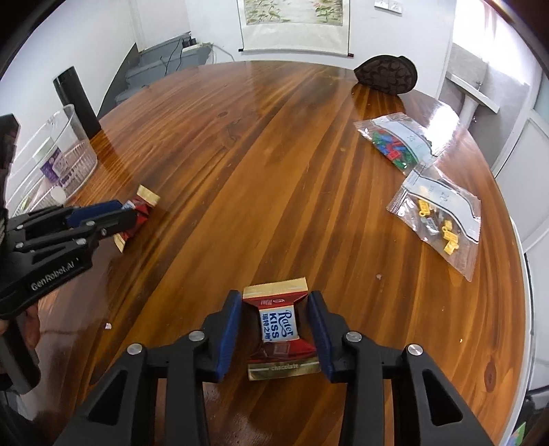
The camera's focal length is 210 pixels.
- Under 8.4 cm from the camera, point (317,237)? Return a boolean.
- False
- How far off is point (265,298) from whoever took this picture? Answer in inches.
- About 4.6 in.
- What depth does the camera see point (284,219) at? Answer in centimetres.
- About 16.2 cm.
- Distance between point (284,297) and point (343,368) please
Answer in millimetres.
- About 58 mm.
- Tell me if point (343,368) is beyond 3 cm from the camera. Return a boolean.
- True
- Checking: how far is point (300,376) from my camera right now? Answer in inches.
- About 4.2 in.
